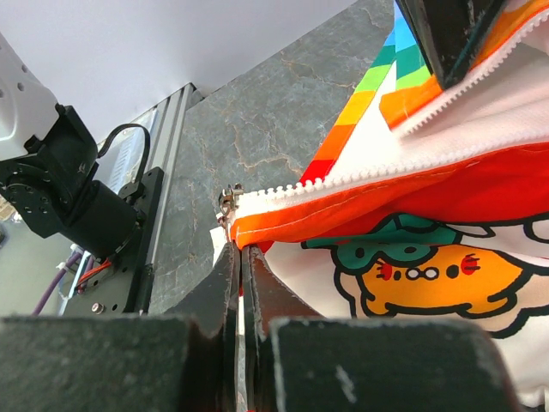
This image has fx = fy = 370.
depth reading for the spot at pixel x=302, y=176 = 29.6 centimeters.
depth reading for the spot at pixel x=262, y=178 = 32.6 centimeters.
depth reading for the spot at pixel x=280, y=184 = 30.9 centimeters.
depth reading for the spot at pixel x=479, y=134 = 16.1 centimeters.
depth reading for the spot at pixel x=370, y=287 = 17.3 centimeters.
depth reading for the spot at pixel x=42, y=190 = 27.5 centimeters.
the spot at pixel x=407, y=296 range from camera = 15.9 centimeters.
